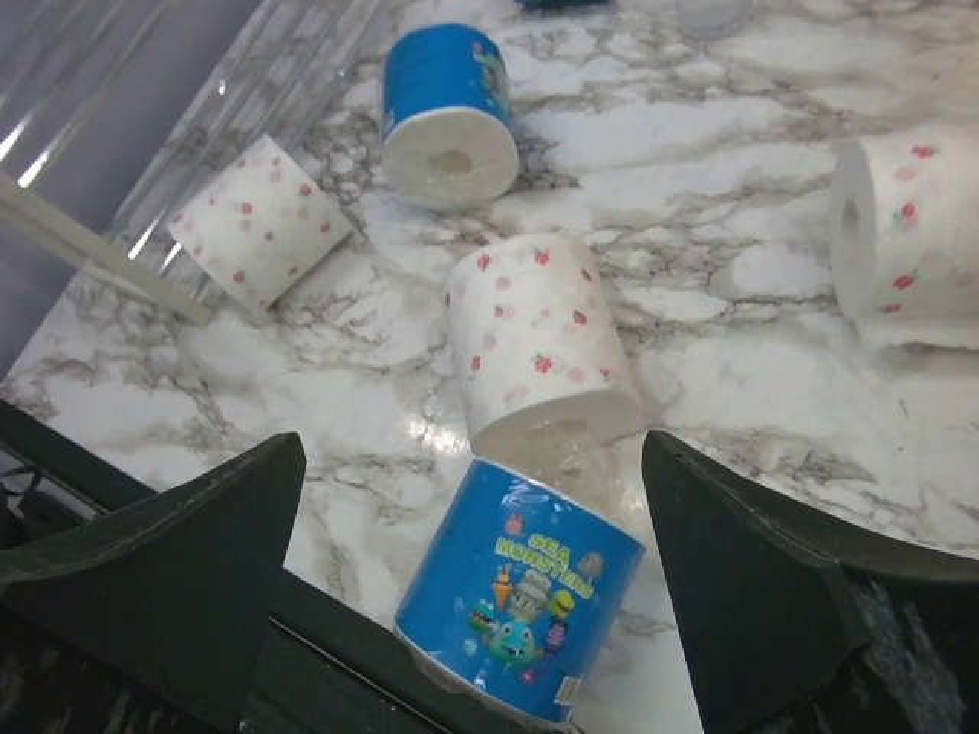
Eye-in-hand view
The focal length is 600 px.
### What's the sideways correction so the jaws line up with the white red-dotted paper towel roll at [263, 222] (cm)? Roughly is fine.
Left by 18 cm.

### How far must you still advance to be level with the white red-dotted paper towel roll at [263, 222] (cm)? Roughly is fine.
33 cm.

